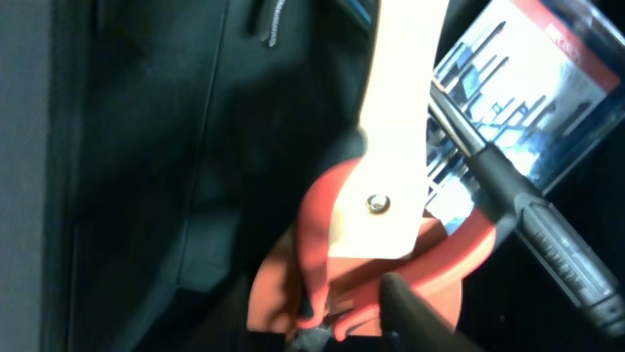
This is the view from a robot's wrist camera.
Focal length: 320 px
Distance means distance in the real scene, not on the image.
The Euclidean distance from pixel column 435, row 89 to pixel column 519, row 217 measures 57 mm.
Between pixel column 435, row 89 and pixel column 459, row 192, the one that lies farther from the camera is pixel column 459, row 192.
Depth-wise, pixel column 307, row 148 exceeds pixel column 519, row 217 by 31 mm.
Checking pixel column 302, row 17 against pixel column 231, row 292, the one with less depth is pixel column 231, row 292.
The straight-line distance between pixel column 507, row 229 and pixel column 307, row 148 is 87 mm.
